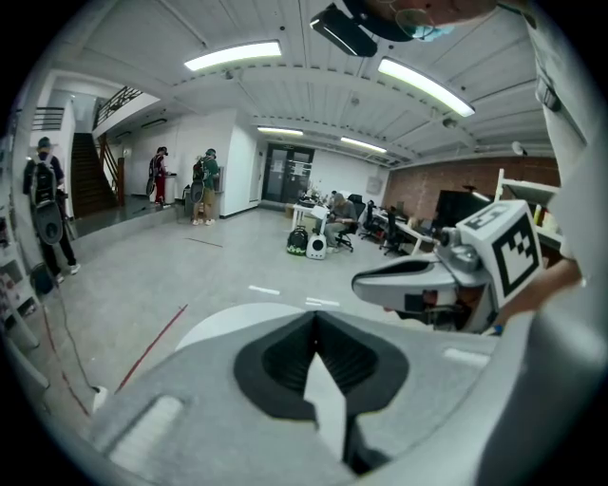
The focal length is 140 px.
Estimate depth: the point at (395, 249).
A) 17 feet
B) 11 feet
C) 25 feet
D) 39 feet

B

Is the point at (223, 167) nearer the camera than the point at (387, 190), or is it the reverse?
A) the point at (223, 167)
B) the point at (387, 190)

A

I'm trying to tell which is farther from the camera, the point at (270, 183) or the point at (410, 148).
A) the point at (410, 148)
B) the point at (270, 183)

B

